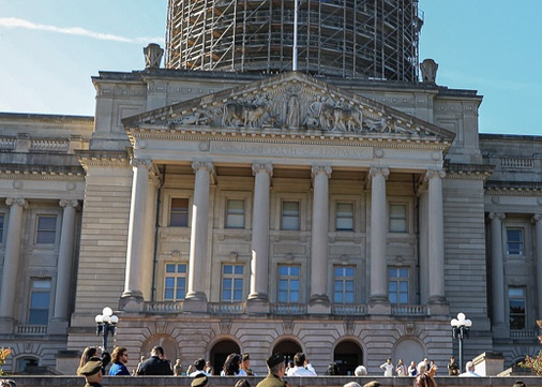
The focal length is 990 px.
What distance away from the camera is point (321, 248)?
5276 centimetres

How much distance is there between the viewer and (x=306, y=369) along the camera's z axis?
23724mm

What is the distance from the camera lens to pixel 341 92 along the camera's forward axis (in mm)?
54299

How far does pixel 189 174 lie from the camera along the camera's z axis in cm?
5690

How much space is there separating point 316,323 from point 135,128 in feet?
46.5

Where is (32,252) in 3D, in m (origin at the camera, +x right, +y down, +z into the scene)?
(-14.29, 3.52, 61.47)

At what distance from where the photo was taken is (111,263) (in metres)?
56.5

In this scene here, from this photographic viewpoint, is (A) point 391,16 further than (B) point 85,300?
Yes

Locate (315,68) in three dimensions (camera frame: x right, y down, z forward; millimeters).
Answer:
(2861, -8073, 63729)

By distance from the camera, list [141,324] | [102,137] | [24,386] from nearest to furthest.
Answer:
[24,386]
[141,324]
[102,137]

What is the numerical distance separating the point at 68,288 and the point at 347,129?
63.2 feet

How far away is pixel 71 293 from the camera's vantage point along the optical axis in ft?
198

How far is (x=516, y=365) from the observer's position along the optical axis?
168 ft

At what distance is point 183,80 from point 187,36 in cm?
1008

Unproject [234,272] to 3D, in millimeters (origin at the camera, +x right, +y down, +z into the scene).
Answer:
(-2038, 4425, 56112)

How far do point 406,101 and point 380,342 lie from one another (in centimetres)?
1654

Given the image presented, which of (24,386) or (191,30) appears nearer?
(24,386)

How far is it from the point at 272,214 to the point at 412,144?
9.30 meters

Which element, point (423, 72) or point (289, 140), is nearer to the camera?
point (289, 140)

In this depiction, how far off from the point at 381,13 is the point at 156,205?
2145 cm

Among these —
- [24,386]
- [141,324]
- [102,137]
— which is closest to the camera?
[24,386]

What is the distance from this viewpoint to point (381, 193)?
5354cm

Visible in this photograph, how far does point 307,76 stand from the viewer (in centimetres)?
5431
